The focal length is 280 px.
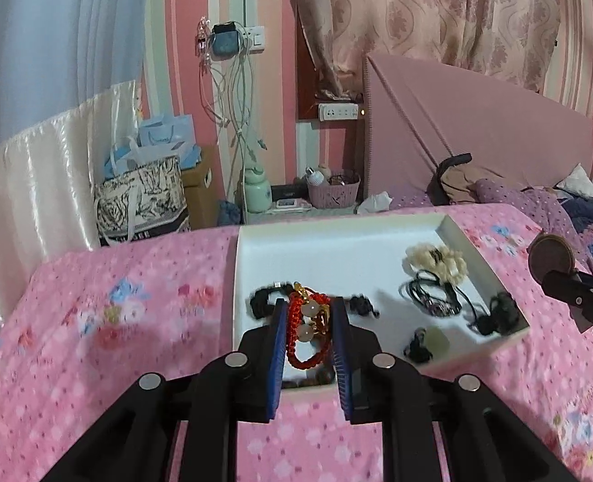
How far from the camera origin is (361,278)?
353mm

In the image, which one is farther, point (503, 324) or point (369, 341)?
point (503, 324)

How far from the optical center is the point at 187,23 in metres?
0.674

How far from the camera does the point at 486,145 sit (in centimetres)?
97.9

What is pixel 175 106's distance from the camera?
0.847 metres

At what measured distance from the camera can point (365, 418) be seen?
0.205 ft

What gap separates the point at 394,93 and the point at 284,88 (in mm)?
384

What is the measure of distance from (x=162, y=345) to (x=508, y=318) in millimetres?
390

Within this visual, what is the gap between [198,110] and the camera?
874mm

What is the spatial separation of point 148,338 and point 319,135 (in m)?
0.924

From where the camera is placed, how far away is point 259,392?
0.220 feet

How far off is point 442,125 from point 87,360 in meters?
1.200

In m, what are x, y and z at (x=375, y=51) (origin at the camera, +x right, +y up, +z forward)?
(0.272, 0.669, 0.809)

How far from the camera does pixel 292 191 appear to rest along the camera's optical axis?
1.091 metres

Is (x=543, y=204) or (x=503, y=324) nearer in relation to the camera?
(x=503, y=324)

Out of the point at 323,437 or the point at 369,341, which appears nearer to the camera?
the point at 369,341

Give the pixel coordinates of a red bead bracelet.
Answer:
(306, 331)

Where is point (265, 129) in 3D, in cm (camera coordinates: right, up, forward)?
(-11.3, 40.1, 96.1)
